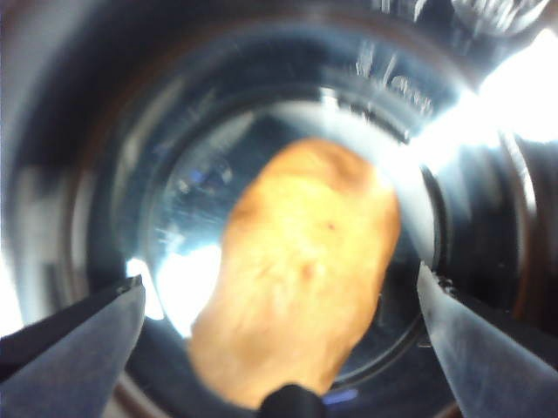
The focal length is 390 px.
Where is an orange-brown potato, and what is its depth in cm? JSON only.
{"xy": [300, 279], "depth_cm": 11.3}
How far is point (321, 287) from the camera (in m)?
0.11
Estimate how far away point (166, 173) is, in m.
0.18
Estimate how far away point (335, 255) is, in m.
0.11
